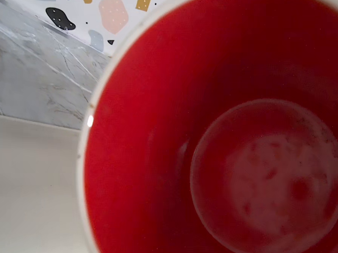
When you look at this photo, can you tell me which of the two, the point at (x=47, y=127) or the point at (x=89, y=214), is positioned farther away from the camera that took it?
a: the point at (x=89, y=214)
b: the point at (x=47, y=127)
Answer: b
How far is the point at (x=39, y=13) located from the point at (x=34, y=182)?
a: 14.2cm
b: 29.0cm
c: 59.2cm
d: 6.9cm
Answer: b
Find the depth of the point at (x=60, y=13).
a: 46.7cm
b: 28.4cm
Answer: a
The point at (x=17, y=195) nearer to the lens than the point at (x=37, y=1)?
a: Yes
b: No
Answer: a
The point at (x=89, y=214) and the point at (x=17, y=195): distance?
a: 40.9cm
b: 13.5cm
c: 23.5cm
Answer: c
